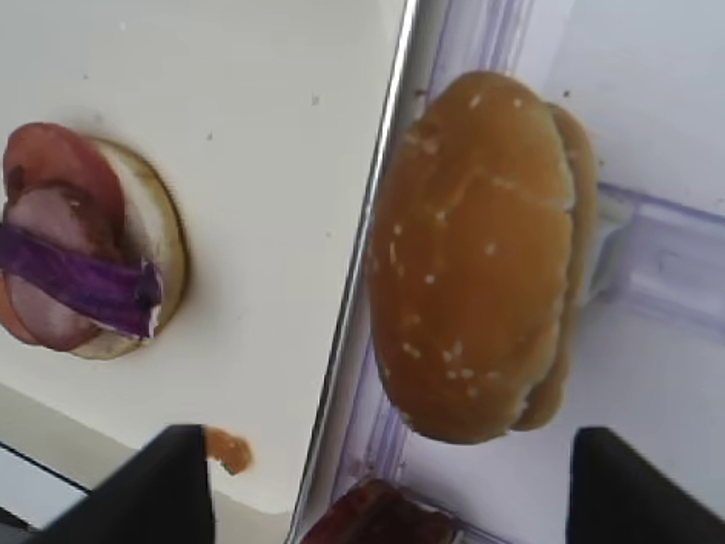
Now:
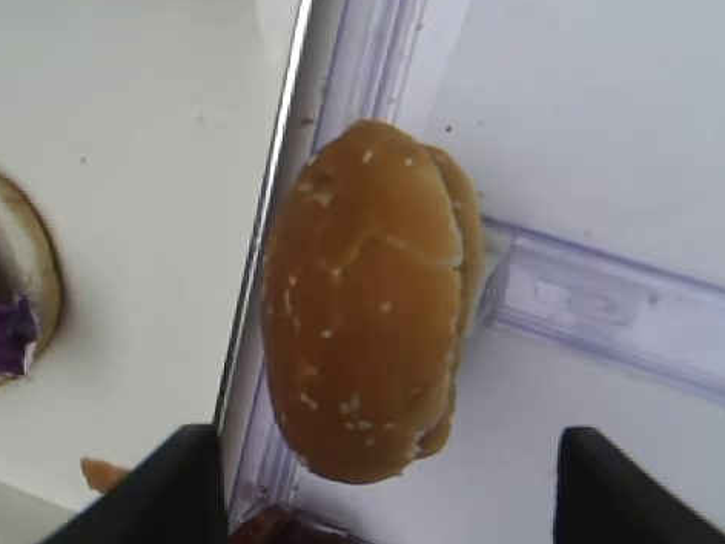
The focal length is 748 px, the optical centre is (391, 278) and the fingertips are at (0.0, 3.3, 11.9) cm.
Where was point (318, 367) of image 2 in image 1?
[421, 315]
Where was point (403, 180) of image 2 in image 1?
[511, 121]
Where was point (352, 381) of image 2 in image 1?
[455, 328]
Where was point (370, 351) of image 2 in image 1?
[474, 295]
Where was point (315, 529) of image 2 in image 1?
[421, 507]
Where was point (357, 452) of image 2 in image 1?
[459, 404]
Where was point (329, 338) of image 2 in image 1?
[432, 284]
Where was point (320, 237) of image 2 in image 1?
[425, 184]
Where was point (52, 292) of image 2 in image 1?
[178, 262]
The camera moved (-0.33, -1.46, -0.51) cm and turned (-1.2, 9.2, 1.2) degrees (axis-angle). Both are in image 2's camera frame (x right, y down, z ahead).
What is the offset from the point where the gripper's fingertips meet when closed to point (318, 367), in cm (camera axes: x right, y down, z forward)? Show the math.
In image 1: (421, 315)
Lens distortion: small
Corrected for the turn = (421, 315) rotated by (1.2, -9.2, -1.2) degrees = (301, 300)
Shift in y = 300 - 367 = -67 px
Pixels from centre = 300 - 278 = 22 px
Depth = (focal length * move down - pixels from centre * move ahead) / shift = (748 * (-1.46) - 22 * (-0.51)) / (-67) = (-1092.08 - (-11.22)) / (-67) = -1080.86 / (-67) = 16.1 cm
Right of the camera = (x - centre x) * depth / focal length = (318 - 391) * 16.1 / 748 = -1.6 cm
Down from the camera = (y - centre y) * depth / focal length = (367 - 278) * 16.1 / 748 = 1.9 cm
Offset = (right, down, depth) - fingertips = (-1.6, 1.9, 16.1) - (0.0, 3.3, 11.9) = (-1.6, -1.4, 4.2) cm
Between the fingers? no
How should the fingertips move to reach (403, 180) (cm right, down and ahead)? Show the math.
In image 1: (511, 121)
Lens distortion: small
Corrected for the turn = (511, 121) rotated by (1.2, -9.2, -1.2) degrees = (387, 105)
Shift in y = 105 - 180 = -75 px
Pixels from centre = 105 - 278 = -173 px
Depth = (focal length * move down - pixels from centre * move ahead) / shift = (748 * (-1.46) - (-173) * (-0.51)) / (-75) = (-1092.08 - 88.23) / (-75) = -1180.31 / (-75) = 15.7 cm
Right of the camera = (x - centre x) * depth / focal length = (403 - 391) * 15.7 / 748 = 0.3 cm
Down from the camera = (y - centre y) * depth / focal length = (180 - 278) * 15.7 / 748 = -2.1 cm
Offset = (right, down, depth) - fingertips = (0.3, -2.1, 15.7) - (0.0, 3.3, 11.9) = (0.3, -5.4, 3.8) cm
Between the fingers? no
